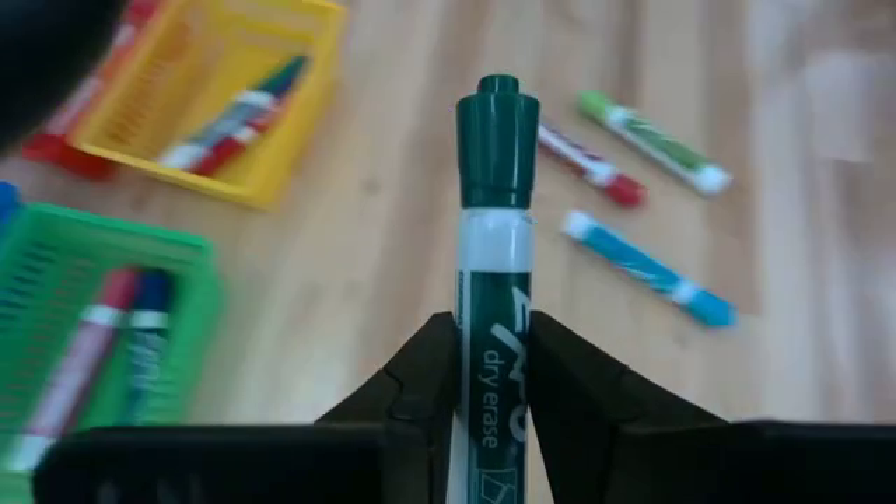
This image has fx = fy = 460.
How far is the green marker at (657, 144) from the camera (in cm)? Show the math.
Physical span ≈ 12.3 cm
Edge pixels: (582, 94), (723, 188)
Span in the image = √((723 − 582)² + (188 − 94)²) = 169 px
Depth = focal length × physical span / span in the image = 460 × 12.3 / 169 = 33.5 cm
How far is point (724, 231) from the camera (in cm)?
32.2
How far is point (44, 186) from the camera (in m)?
0.315
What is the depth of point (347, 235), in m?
0.312
